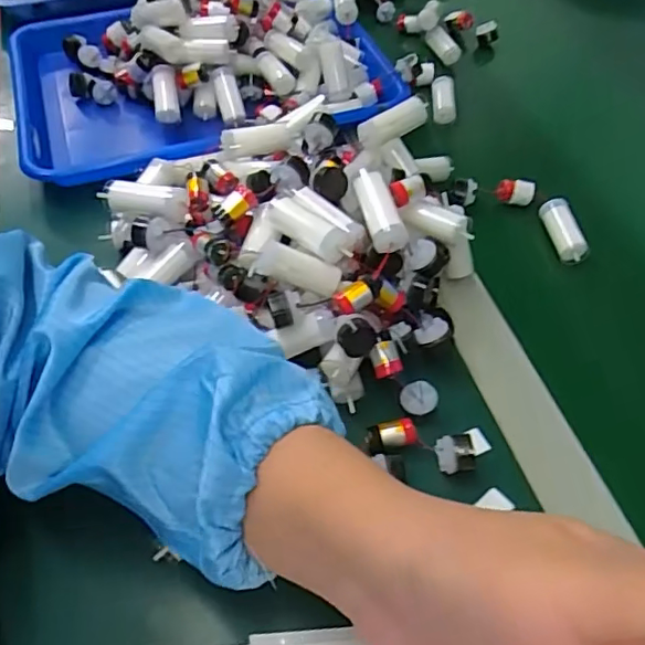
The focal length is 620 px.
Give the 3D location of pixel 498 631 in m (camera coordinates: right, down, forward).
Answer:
(0.053, 0.094, 0.189)

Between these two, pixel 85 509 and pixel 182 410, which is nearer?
pixel 182 410

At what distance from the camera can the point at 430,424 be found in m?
0.379

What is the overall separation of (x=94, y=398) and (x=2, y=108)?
1242 millimetres

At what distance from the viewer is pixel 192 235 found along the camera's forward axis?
0.394 m

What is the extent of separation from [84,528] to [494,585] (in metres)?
0.220

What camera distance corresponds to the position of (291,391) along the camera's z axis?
265 millimetres

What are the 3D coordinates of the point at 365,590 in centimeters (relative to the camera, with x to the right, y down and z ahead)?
(1.5, 9.6, 22.2)

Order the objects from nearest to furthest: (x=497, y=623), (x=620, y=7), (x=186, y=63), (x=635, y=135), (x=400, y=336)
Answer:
(x=497, y=623)
(x=400, y=336)
(x=186, y=63)
(x=620, y=7)
(x=635, y=135)

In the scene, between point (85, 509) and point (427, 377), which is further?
point (427, 377)

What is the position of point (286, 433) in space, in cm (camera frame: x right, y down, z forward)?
(-1.4, 4.5, 25.0)

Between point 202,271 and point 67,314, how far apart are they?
119 millimetres

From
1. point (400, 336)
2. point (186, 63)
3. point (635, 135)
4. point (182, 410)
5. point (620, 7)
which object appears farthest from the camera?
point (635, 135)

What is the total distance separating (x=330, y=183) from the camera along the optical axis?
0.397 metres

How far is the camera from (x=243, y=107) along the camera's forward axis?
56.6 centimetres

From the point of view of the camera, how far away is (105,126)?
0.578 metres

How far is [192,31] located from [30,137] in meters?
0.164

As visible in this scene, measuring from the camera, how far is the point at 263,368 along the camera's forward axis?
0.856 ft

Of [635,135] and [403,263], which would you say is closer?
[403,263]

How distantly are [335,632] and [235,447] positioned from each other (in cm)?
12.5

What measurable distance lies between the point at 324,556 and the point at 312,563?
1.2 cm

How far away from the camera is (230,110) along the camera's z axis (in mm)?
555

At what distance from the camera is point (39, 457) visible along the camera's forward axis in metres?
0.288
